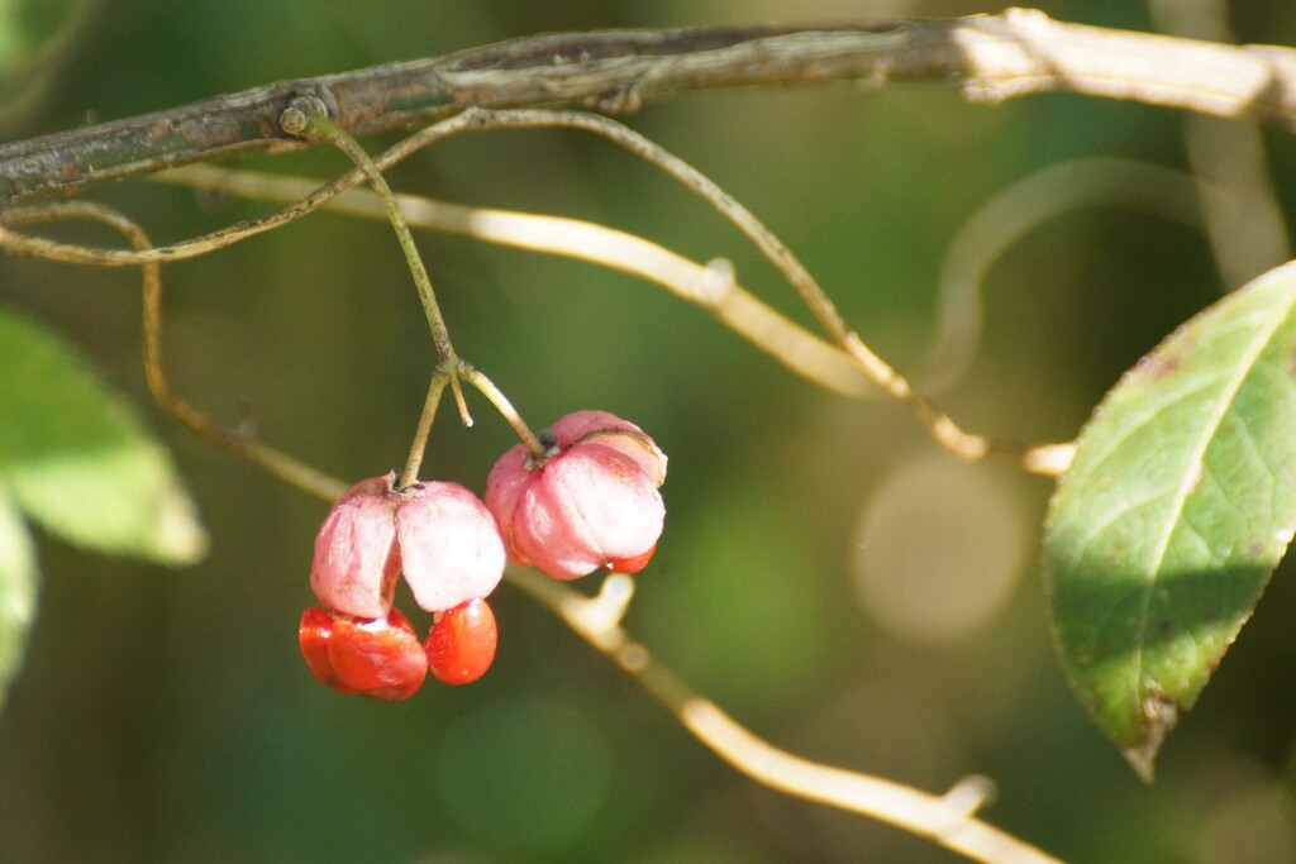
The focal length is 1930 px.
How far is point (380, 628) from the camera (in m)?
0.109
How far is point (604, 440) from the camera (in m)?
0.113
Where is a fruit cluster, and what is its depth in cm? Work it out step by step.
Location: (472, 553)
Opposite edges: (301, 647), (661, 452)
Apparent size = √((661 - 301)² + (647 - 452)²) = 409 px
Physical size ≈ 2.3 cm
Depth = focal length · physical size / apparent size = 1930 · 2.3 / 409 = 10.9 cm
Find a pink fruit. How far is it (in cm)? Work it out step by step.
Location: (406, 544)
Opposite edges: (314, 557), (499, 539)
Apparent size = √((499 - 314)² + (557 - 539)²) = 186 px
Physical size ≈ 1.0 cm
Depth = focal length · physical size / apparent size = 1930 · 1.0 / 186 = 10.4 cm
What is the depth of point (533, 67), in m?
0.120
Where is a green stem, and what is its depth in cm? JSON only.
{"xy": [424, 426], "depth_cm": 10.4}
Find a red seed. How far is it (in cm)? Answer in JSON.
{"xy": [462, 643], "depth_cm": 10.9}
